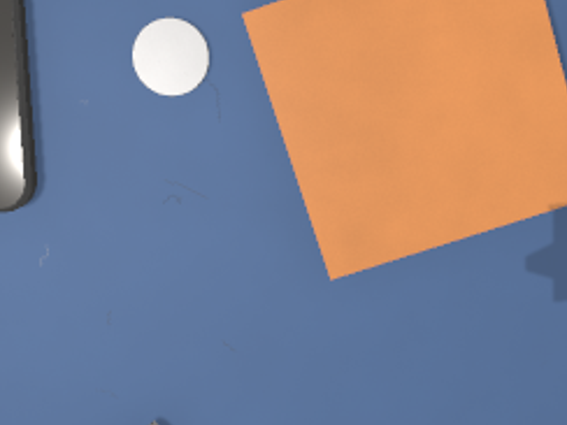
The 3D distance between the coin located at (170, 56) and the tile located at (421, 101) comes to 3.3 inches.
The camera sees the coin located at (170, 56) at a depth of 9.8 inches.
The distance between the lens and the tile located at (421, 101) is 9.7 inches.
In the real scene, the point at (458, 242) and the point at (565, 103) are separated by 2.3 inches, point to point.
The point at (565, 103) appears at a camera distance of 9.6 inches.
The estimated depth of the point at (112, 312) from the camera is 10.6 inches.
